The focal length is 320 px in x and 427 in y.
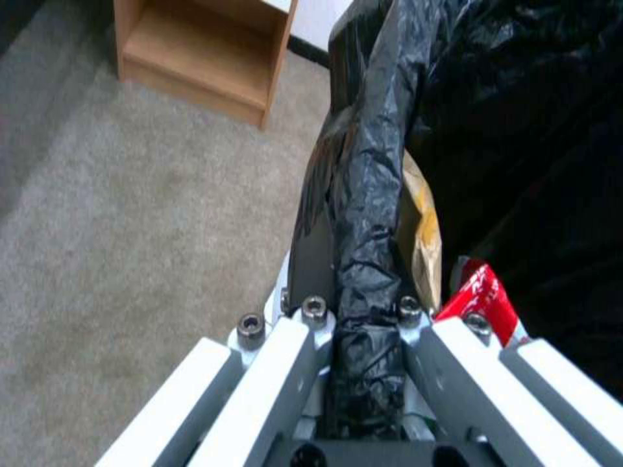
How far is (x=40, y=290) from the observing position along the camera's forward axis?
529mm

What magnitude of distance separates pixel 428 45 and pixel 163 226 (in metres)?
0.652

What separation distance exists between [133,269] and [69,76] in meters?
0.415

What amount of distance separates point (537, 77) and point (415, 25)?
0.116m

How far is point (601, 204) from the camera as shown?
198mm

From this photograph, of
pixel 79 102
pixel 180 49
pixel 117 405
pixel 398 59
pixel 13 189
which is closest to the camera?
pixel 398 59

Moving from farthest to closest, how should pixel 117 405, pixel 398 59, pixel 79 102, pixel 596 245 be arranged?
pixel 79 102, pixel 117 405, pixel 596 245, pixel 398 59

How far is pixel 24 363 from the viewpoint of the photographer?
48.0cm

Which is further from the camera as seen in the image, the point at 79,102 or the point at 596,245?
the point at 79,102

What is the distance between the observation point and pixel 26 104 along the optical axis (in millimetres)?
653

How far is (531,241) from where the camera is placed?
230 millimetres

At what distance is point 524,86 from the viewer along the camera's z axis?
0.637 feet

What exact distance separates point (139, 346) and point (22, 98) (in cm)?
48.5

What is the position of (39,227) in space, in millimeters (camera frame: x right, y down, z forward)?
(-497, -8, 568)

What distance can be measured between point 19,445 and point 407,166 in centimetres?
59.1

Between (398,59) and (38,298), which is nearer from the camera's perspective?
(398,59)

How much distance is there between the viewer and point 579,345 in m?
0.211

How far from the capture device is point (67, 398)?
48.1 centimetres

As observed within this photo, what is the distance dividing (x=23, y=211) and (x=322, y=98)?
2.800ft

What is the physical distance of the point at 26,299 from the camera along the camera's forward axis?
51.6cm

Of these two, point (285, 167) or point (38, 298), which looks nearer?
point (38, 298)

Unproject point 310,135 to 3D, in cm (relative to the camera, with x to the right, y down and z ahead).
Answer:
(-0.4, -23.4, 99.9)

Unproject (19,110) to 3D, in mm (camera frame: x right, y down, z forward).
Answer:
(-603, -191, 641)
